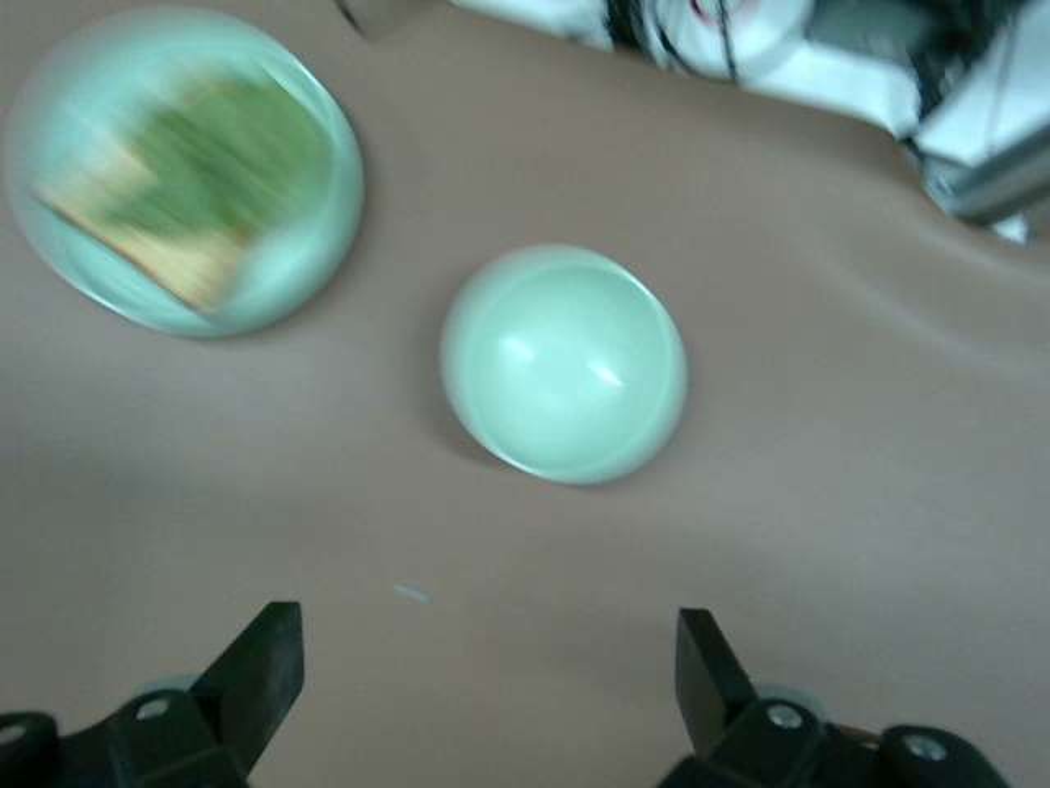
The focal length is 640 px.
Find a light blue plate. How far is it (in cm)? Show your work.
Position in the image: (136, 56)
Edge pixels: (64, 43), (302, 301)
Size in pixels = √((302 − 64)² + (301 − 43)²) = 351 px
Real size ≈ 23.8 cm
Depth = focal length × real size ÷ size in pixels = 640 × 23.8 ÷ 351 = 43.4 cm
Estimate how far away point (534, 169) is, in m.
0.44
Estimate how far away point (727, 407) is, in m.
0.44
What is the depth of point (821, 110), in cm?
46.3
